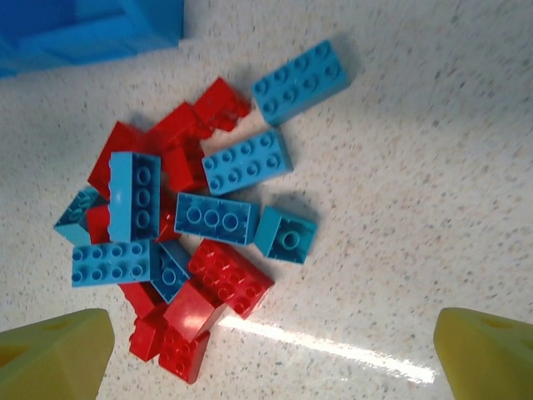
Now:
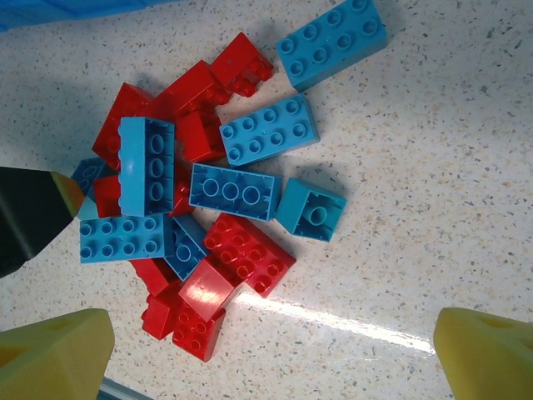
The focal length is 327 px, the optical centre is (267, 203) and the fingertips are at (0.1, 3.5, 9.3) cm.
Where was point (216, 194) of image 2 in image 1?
[199, 221]
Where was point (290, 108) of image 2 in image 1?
[263, 142]
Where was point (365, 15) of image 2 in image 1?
[326, 60]
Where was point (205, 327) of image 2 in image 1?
[188, 348]
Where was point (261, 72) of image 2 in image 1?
[238, 110]
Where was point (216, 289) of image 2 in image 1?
[198, 310]
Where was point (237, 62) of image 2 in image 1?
[216, 102]
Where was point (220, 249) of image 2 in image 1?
[202, 273]
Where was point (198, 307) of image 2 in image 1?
[182, 329]
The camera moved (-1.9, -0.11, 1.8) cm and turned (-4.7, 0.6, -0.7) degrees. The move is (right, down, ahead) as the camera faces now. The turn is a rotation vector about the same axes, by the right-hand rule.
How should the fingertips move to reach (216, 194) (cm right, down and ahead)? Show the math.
In image 1: (199, 221)
Lens distortion: small
With the camera's turn undone = (199, 221) rotated by (4.7, -0.6, 0.7) degrees = (195, 193)
Shift in x = 195 - 216 = -21 px
Pixels from centre = 195 - 267 = -72 px
Depth = (focal length · move right - pixels from centre · move ahead) / shift = (327 · (-1.9) - (-72) · 1.8) / (-21) = (-621.3 - (-129.6)) / (-21) = -491.7 / (-21) = 23.4 cm
Right of the camera = (x - centre x) · depth / focal length = (216 - 267) · 23.4 / 327 = -3.6 cm
Down from the camera = (y - centre y) · depth / focal length = (194 - 203) · 23.4 / 327 = -0.6 cm
Offset = (right, down, depth) - fingertips = (-3.6, -0.6, 23.4) - (0.1, 3.5, 9.3) = (-3.7, -4.1, 14.1) cm
Would the fingertips close on that exact spot? no
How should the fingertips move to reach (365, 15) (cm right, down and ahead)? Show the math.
In image 1: (326, 60)
Lens distortion: small
With the camera's turn undone = (326, 60) rotated by (4.7, -0.6, 0.7) degrees = (327, 28)
Shift in x = 327 - 365 = -38 px
Pixels from centre = 327 - 267 = 60 px
Depth = (focal length · move right - pixels from centre · move ahead) / shift = (327 · (-1.9) - 60 · 1.8) / (-38) = (-621.3 - 108) / (-38) = -729.3 / (-38) = 19.2 cm
Right of the camera ≈ 5.8 cm
Down from the camera ≈ -11.2 cm
Offset = (right, down, depth) - fingertips = (5.8, -11.2, 19.2) - (0.1, 3.5, 9.3) = (5.7, -14.7, 9.9) cm
Would the fingertips close on that exact spot? no
